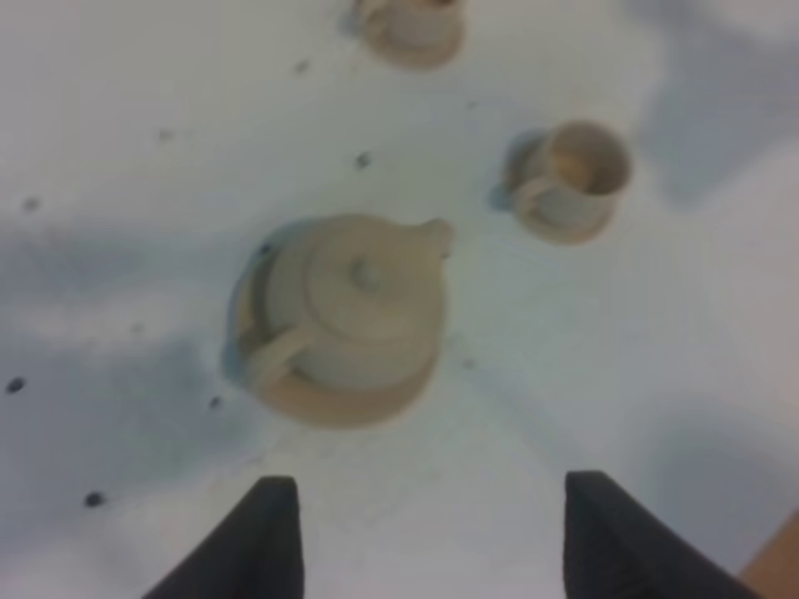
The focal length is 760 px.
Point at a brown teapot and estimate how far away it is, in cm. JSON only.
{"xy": [356, 301], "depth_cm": 36.4}
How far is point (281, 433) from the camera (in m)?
0.383
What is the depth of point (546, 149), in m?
0.444
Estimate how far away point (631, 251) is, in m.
0.487
